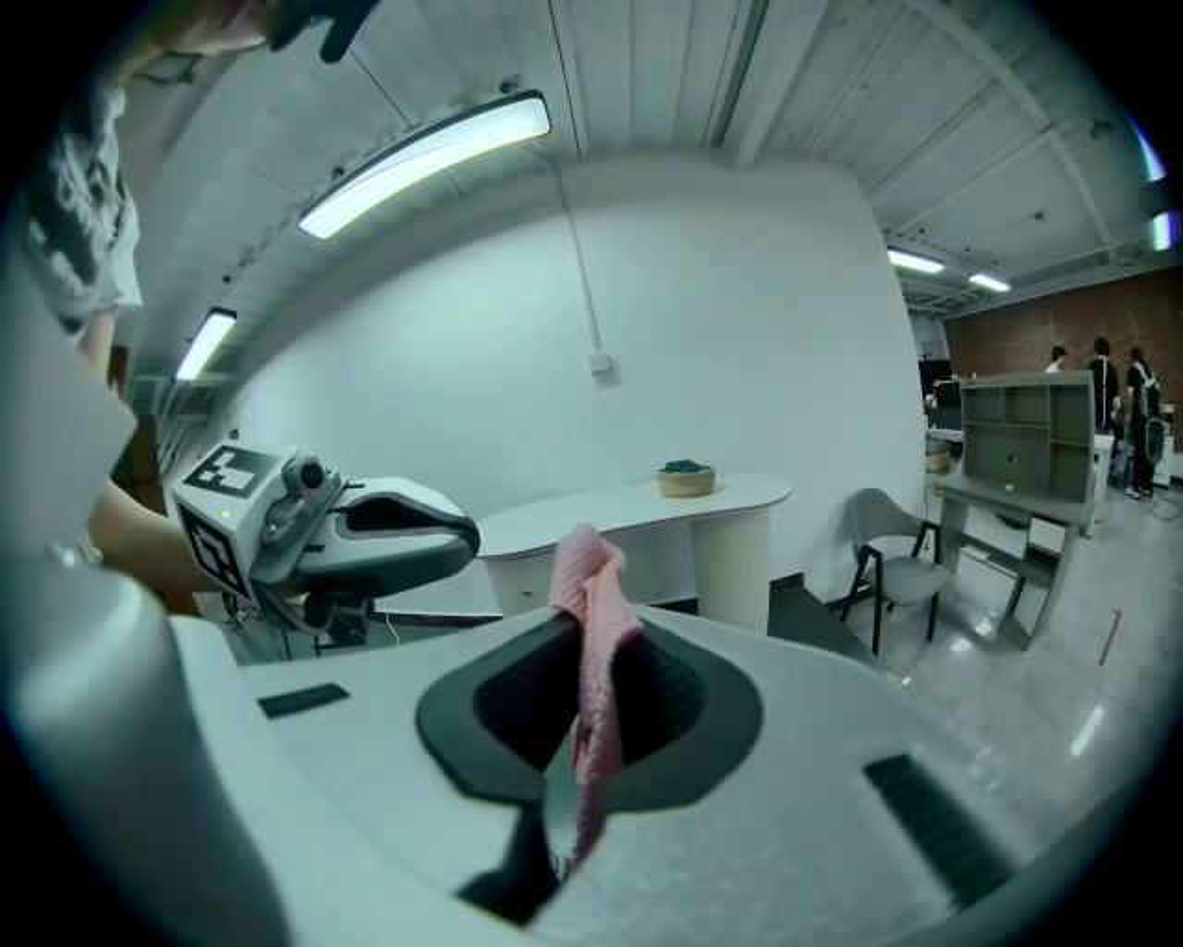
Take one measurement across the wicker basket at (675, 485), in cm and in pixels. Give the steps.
Actual size ~ 19.3 cm
Edges: (658, 482), (714, 482)
Size in pixels = 714 - 658 = 56 px
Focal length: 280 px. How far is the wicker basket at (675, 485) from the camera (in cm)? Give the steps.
Distance from the camera = focal length * actual size / size in pixels = 280 * 19.3 / 56 = 96.5 cm
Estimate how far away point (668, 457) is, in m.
1.275
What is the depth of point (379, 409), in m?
1.381
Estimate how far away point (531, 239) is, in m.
1.181
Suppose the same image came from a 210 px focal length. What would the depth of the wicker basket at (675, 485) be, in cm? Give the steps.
Distance from the camera = focal length * actual size / size in pixels = 210 * 19.3 / 56 = 72.4 cm
